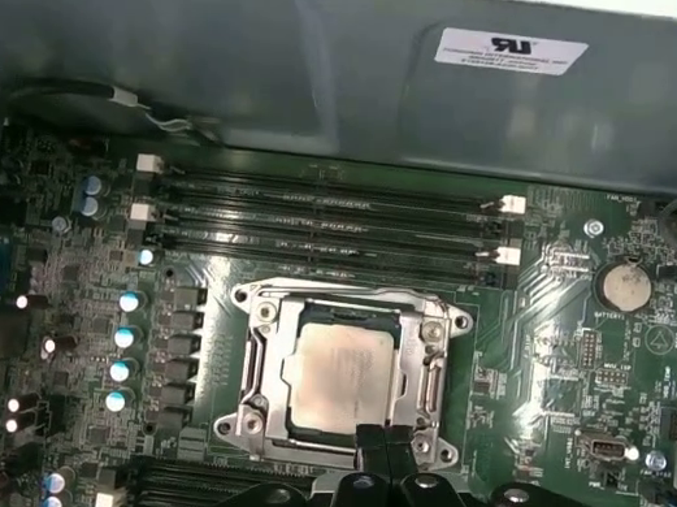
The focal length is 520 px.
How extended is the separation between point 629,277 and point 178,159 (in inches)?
7.73

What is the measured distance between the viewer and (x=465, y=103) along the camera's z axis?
145 millimetres

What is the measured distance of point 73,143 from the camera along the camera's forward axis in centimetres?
22.5

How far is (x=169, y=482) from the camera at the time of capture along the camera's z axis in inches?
8.42

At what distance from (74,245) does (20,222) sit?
25 millimetres

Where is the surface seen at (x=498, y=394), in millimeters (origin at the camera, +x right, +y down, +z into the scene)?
(67, 59, 215)

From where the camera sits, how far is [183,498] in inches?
8.41

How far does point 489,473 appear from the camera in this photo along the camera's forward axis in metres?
0.214

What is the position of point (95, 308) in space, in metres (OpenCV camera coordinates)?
(-0.104, 0.024, 0.222)

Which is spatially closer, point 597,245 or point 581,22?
point 581,22

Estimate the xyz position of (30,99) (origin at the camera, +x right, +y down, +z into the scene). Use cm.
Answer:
(-10.8, -5.4, 18.1)

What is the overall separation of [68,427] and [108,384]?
0.081ft

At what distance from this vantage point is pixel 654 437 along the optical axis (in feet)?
0.696

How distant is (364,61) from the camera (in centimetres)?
12.7

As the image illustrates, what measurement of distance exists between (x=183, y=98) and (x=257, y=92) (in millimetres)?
33

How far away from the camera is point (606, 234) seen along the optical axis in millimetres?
217

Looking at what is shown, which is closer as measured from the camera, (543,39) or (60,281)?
(543,39)

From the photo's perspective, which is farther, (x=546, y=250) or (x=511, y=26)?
(x=546, y=250)

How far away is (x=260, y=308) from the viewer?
213 mm

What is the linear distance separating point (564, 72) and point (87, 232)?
19.6 centimetres

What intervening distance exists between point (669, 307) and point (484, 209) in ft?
0.295
